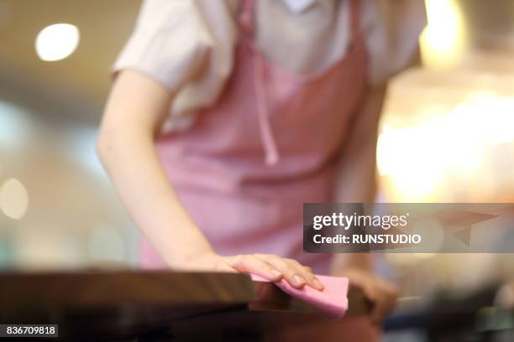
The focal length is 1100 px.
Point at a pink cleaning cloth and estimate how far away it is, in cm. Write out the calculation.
Location: (319, 297)
Edges: (252, 279), (347, 300)
Size in pixels = √((347 − 252)² + (300 − 279)²) = 97 px
Physical size ≈ 13.0 cm
Distance from the camera = focal length × physical size / size in pixels = 1100 × 13.0 / 97 = 147.4 cm
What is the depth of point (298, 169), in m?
2.122
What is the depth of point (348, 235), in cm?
174.5
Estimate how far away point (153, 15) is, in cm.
187.2
